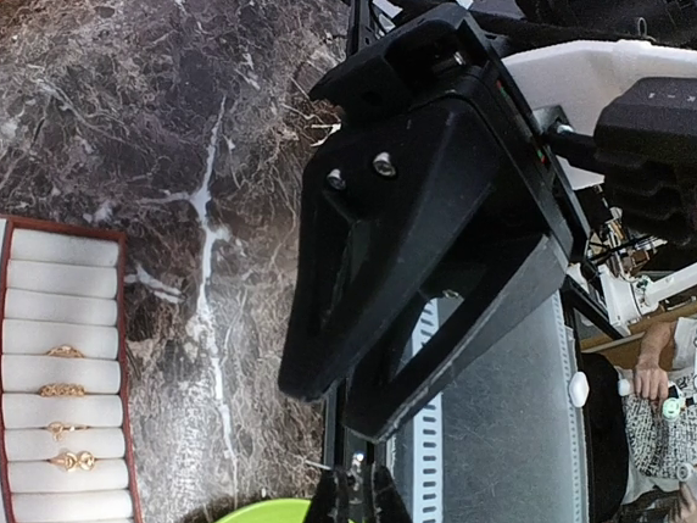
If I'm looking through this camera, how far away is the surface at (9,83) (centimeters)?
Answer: About 18.2 cm
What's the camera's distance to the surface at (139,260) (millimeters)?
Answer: About 216 mm
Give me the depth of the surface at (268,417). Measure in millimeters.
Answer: About 237 mm
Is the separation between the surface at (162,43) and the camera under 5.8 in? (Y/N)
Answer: N
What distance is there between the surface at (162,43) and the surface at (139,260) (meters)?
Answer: About 0.182 m
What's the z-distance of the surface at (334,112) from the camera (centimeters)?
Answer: About 39.3 cm
